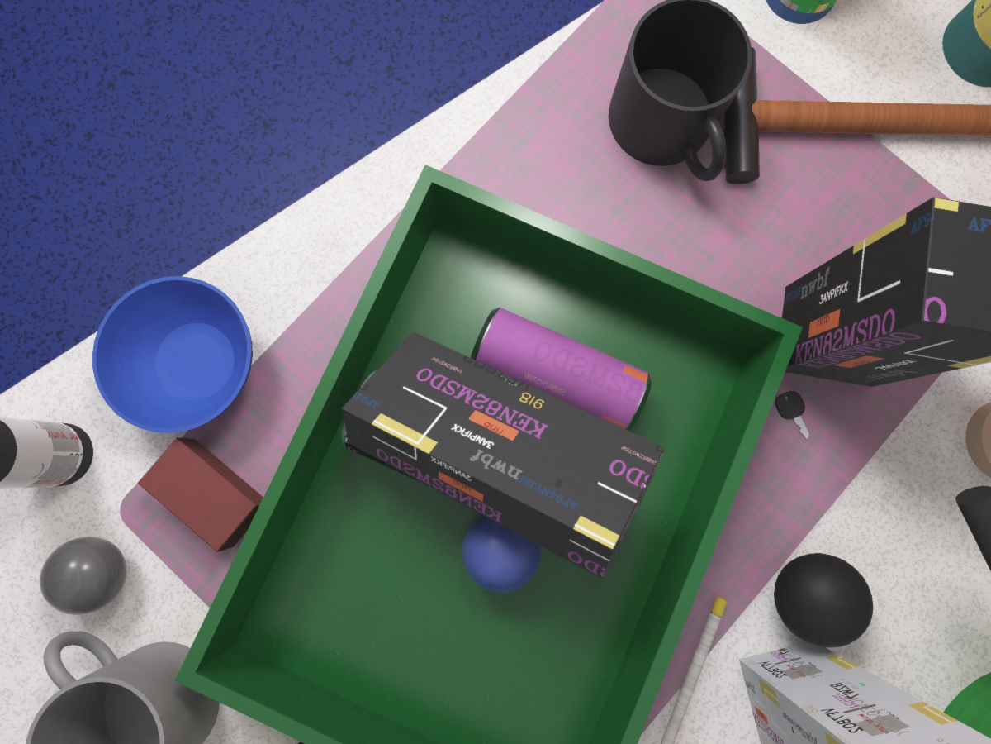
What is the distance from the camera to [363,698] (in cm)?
53.5

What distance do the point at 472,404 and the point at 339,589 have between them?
197 mm

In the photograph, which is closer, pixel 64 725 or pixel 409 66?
pixel 64 725

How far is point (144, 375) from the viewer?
55.9 centimetres

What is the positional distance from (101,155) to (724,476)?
54.20 inches

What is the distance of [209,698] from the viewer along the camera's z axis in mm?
521

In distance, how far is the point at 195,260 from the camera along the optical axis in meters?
1.341

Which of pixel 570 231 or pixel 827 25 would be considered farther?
pixel 827 25

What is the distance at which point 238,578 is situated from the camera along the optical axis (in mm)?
477

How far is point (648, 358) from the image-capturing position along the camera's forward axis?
0.570 metres

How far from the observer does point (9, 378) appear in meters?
1.310

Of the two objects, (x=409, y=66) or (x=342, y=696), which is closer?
(x=342, y=696)

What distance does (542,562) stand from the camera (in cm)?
54.9

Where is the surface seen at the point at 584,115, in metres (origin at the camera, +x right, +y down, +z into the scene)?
(0.077, -0.222, 0.601)

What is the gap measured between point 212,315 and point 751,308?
42.0 centimetres

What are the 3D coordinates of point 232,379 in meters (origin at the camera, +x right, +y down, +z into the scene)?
(-0.212, 0.006, 0.561)

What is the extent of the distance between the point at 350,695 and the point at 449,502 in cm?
16.5

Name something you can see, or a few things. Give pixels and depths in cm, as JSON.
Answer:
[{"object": "key", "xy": [792, 409], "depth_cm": 56.5}, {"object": "bowl", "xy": [172, 355], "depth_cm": 56.9}]
